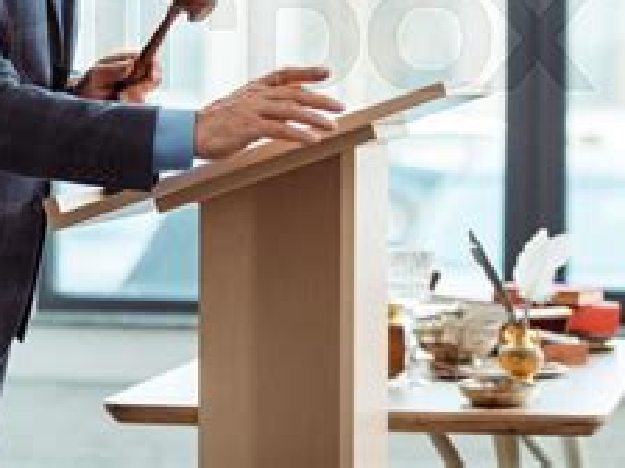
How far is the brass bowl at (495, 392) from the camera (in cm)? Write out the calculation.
Opposite edges: (457, 386), (533, 386)
Physical size: about 10.0 cm
Apparent size = 533 - 457 = 76 px
Focal length: about 2120 px
Distance = focal length * physical size / apparent size = 2120 * 10.0 / 76 = 278.9 cm
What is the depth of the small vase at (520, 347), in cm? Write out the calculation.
Opposite edges: (520, 319), (520, 381)
Physical size: about 8.6 cm
Apparent size = 381 - 319 = 62 px
Distance = focal length * physical size / apparent size = 2120 * 8.6 / 62 = 294.1 cm
